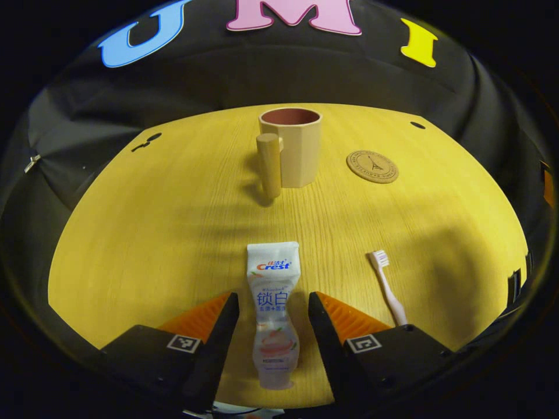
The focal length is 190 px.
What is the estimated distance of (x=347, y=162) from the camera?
0.926 ft

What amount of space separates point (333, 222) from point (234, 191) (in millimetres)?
143

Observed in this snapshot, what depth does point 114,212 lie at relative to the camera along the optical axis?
250 millimetres

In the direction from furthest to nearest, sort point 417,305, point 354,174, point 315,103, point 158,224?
point 315,103 > point 354,174 > point 158,224 > point 417,305

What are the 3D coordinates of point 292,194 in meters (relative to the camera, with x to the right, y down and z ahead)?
(0.017, -0.024, 0.249)

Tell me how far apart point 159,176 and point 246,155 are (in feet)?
0.576

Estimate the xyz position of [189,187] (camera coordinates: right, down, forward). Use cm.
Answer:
(-14.4, -4.2, 27.3)

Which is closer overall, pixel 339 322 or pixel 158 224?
pixel 339 322

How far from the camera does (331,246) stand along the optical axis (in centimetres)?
19.8

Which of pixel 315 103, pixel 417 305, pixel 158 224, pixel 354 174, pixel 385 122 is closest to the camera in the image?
pixel 417 305

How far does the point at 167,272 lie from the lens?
18.3 centimetres

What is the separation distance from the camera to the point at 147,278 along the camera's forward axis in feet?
0.577

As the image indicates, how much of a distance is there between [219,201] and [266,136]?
5.20 inches

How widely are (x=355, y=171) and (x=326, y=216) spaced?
0.107 meters

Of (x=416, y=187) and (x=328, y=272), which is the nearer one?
(x=328, y=272)

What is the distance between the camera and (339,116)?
0.409m

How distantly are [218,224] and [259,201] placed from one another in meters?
0.064

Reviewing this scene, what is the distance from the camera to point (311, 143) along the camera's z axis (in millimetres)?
192

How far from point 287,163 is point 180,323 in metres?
0.203

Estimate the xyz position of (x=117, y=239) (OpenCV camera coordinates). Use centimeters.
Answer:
(-26.1, 5.3, 21.4)

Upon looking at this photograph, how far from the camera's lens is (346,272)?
177 mm

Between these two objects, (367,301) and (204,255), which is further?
(204,255)

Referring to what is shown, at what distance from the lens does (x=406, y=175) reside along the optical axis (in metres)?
0.263
